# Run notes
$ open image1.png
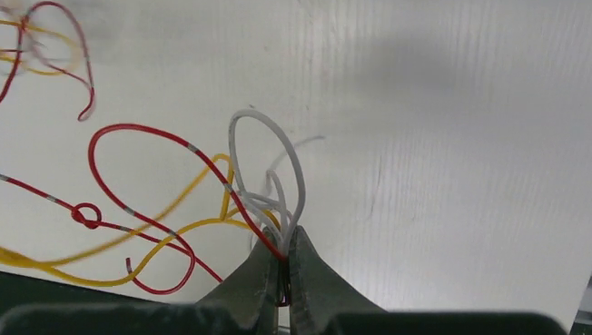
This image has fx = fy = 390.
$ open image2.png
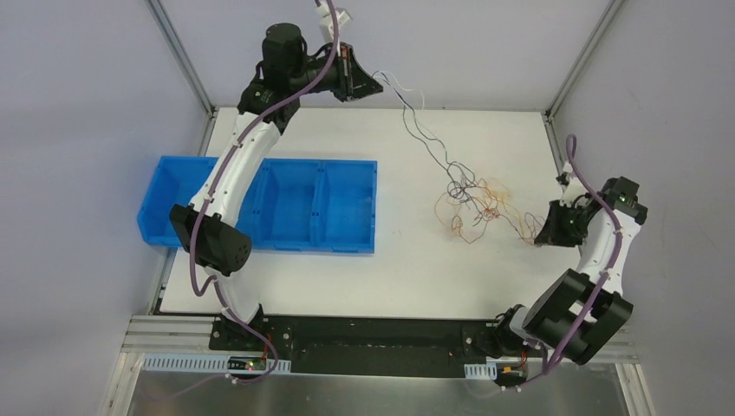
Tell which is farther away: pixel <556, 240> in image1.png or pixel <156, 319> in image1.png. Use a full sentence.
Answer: Comparing pixel <556, 240> in image1.png with pixel <156, 319> in image1.png, the object at greater depth is pixel <556, 240> in image1.png.
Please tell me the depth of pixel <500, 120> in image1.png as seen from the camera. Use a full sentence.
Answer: Along the camera's viewing axis, pixel <500, 120> in image1.png is 8.9 inches out.
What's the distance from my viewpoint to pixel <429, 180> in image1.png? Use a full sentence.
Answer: From the lens, pixel <429, 180> in image1.png is about 9.7 inches away.
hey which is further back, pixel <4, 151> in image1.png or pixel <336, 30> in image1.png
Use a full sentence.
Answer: Between pixel <336, 30> in image1.png and pixel <4, 151> in image1.png, the one that lies farther from the camera is pixel <4, 151> in image1.png.
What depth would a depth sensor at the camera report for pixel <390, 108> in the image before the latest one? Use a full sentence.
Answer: Judging by eye, pixel <390, 108> in the image before the latest one is 9.4 inches from the camera.
